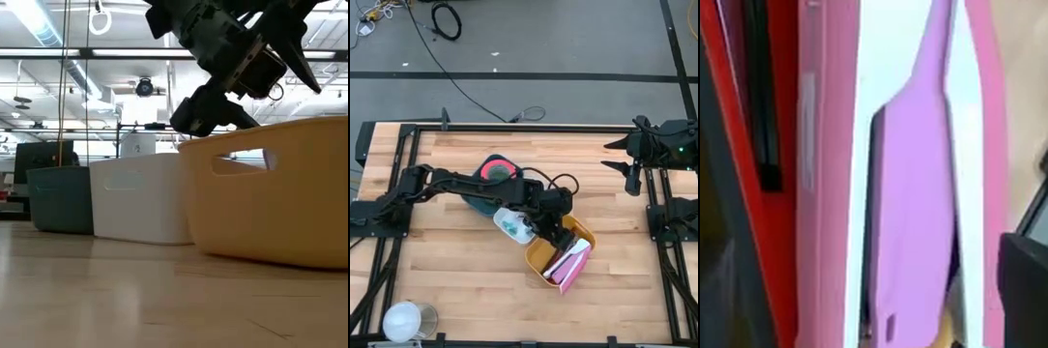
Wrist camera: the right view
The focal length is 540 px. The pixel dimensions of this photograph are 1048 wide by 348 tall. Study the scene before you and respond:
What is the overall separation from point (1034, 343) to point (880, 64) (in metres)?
0.082

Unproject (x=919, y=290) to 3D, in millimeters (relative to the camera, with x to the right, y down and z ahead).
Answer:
(14, 39, 182)

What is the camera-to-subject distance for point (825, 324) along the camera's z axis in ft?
0.553

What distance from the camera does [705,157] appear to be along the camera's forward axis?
0.157 meters

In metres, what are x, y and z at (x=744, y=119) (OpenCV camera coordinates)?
(-0.040, -0.017, 0.161)

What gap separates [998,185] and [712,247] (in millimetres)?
111

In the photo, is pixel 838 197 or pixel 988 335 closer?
pixel 838 197

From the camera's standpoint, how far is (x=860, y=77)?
0.146 m

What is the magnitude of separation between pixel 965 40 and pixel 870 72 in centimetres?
3.0

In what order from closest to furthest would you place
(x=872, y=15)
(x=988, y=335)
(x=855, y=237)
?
(x=872, y=15), (x=855, y=237), (x=988, y=335)

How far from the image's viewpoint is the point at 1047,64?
14.24 inches

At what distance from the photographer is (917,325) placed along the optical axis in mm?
186

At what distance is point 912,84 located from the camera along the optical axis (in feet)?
0.510

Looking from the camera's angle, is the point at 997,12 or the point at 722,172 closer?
the point at 722,172

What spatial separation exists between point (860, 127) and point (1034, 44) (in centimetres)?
23.0

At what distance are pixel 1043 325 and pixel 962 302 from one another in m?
0.102

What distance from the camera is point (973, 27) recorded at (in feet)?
0.515

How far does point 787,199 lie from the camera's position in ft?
0.587

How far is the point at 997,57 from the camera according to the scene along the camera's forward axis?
0.552ft

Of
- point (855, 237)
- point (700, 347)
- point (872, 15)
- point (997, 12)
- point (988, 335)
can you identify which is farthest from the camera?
point (997, 12)

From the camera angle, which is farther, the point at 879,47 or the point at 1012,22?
the point at 1012,22

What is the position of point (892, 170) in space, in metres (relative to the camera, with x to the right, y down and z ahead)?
(0.005, -0.001, 0.163)

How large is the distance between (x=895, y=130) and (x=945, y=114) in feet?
0.056
